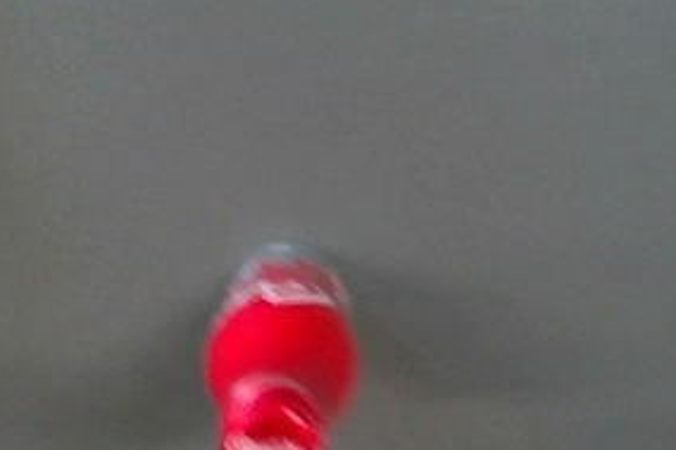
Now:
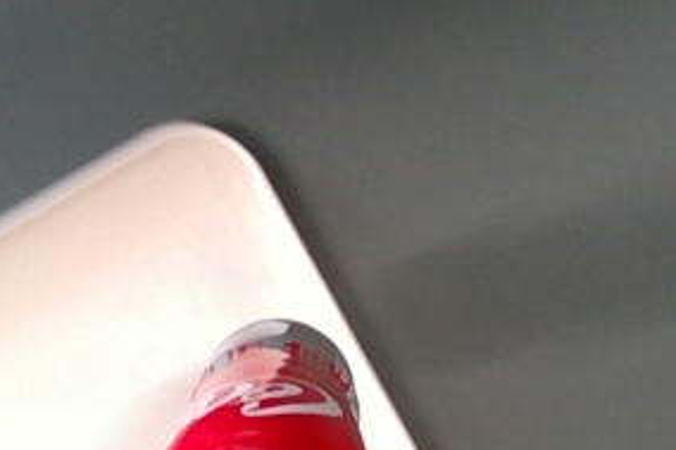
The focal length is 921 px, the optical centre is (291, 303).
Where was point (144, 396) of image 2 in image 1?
out of view
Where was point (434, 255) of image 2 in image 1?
out of view
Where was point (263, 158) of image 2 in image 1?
out of view
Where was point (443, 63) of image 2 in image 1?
out of view
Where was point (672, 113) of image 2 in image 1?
out of view
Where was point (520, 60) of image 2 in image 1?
out of view
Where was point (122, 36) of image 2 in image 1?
out of view
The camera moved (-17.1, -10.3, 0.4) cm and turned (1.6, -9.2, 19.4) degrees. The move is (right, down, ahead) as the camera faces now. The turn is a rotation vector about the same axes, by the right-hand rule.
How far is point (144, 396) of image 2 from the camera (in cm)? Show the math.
Same point in image 1: out of view, so can't triangulate
Depth ~ 40.9 cm
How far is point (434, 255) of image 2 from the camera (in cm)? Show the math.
Same point in image 1: out of view, so can't triangulate
Depth ~ 39.1 cm
